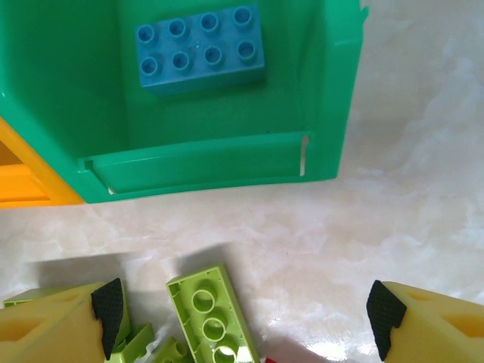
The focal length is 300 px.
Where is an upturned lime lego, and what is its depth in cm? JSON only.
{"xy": [208, 310], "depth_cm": 15.8}
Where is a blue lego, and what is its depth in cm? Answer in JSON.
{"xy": [200, 47], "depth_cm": 14.5}
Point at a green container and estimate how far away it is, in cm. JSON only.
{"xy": [219, 162], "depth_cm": 12.5}
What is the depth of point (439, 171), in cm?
15.1
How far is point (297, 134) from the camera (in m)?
0.116
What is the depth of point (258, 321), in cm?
16.7
